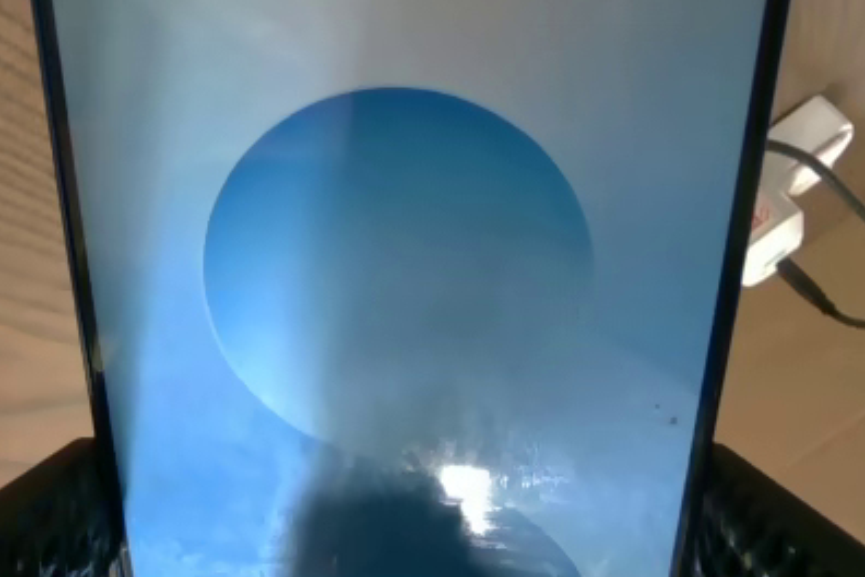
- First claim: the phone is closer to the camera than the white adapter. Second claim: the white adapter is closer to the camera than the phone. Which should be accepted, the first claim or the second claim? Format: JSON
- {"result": "the first claim"}
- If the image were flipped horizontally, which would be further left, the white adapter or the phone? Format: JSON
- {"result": "the white adapter"}
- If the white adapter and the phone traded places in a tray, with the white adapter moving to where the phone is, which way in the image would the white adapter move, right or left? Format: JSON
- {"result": "left"}
